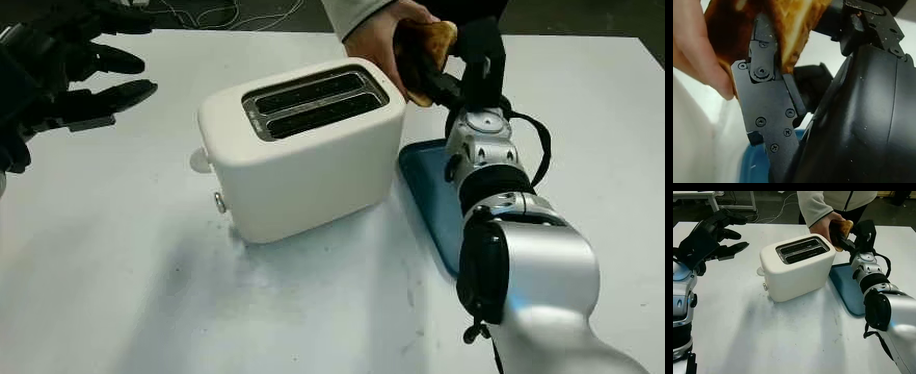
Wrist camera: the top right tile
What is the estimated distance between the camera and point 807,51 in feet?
0.993

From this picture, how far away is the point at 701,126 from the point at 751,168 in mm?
62

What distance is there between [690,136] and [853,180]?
0.435 ft

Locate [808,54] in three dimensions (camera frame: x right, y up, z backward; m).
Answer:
(0.024, 0.064, -0.300)

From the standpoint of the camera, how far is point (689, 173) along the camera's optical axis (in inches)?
5.35

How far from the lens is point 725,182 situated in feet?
0.586

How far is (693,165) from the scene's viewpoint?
143 millimetres

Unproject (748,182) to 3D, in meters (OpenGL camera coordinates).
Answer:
(-0.044, -0.086, -0.172)

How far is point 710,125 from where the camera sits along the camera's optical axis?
0.207m

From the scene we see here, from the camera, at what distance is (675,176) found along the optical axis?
117mm

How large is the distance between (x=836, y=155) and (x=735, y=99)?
0.195m

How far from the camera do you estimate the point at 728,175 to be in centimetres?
18.2

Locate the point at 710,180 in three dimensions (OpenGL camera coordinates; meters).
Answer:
(-0.080, -0.085, -0.175)

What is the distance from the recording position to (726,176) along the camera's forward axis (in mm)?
182

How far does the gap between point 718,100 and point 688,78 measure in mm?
54

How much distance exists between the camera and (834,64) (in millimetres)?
293
